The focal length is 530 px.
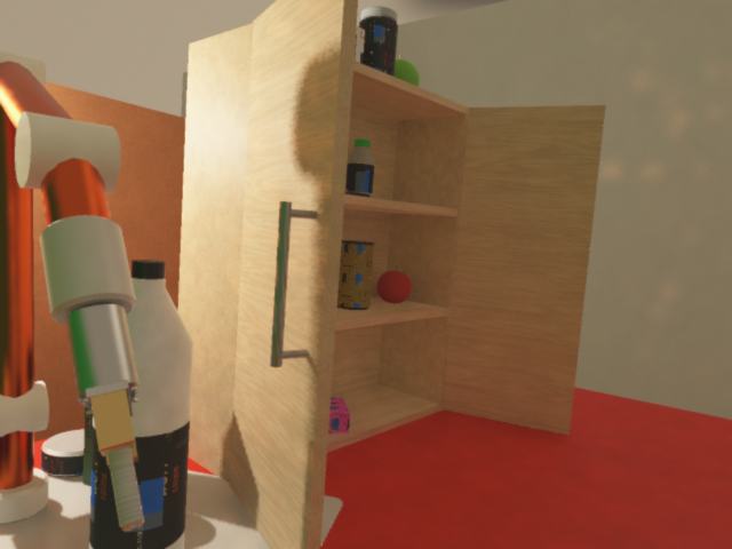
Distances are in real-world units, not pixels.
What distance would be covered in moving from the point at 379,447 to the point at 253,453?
0.982 feet

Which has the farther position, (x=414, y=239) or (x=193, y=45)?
(x=414, y=239)

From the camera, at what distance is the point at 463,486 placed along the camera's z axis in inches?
30.10

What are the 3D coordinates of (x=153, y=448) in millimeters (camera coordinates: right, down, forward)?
(-194, 160, 489)

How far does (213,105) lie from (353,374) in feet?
2.02

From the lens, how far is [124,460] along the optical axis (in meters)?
0.32

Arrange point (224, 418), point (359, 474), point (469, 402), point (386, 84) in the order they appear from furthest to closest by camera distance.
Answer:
point (469, 402)
point (386, 84)
point (359, 474)
point (224, 418)

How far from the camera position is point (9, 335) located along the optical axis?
1.950ft

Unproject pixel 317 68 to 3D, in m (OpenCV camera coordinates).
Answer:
(-0.045, -0.193, 0.499)

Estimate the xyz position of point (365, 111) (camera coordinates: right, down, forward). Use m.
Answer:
(-0.001, -0.323, 1.057)

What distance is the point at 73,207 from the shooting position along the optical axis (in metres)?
0.39

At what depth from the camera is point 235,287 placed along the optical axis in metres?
0.71

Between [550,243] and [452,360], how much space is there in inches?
11.72

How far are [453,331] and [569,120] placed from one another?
446mm

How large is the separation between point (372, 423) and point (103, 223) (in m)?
0.66

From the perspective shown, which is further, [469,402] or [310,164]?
[469,402]

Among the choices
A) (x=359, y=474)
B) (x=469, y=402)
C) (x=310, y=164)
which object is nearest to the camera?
(x=310, y=164)

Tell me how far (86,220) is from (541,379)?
33.49 inches

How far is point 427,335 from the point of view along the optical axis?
109.5cm

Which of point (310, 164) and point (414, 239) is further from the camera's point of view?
point (414, 239)

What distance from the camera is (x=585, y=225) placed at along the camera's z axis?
3.147 ft

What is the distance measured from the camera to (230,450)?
72.0 cm

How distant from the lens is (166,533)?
50.8 centimetres
